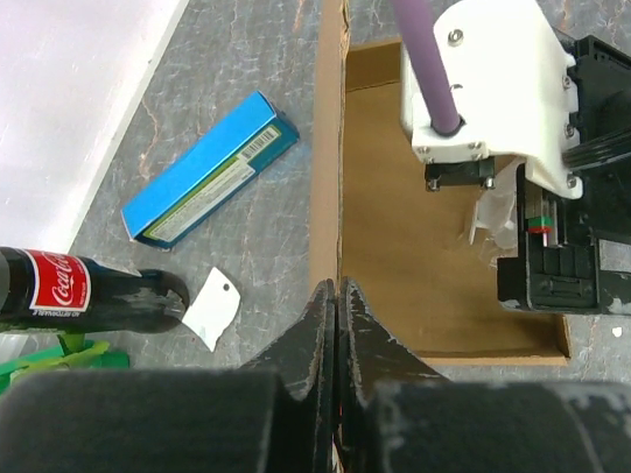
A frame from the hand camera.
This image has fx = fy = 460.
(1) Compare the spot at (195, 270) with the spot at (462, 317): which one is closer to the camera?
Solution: The spot at (462, 317).
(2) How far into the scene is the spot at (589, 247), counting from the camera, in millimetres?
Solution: Approximately 188 mm.
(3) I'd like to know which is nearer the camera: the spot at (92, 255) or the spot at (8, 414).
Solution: The spot at (8, 414).
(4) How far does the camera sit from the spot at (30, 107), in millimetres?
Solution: Approximately 504 mm.
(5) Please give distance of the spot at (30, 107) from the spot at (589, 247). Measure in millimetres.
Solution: Approximately 546 mm.
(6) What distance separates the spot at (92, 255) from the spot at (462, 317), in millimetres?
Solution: Approximately 419 mm.
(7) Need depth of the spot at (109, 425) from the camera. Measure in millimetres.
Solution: Approximately 32 mm.
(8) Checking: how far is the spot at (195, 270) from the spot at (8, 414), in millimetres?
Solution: Approximately 464 mm.
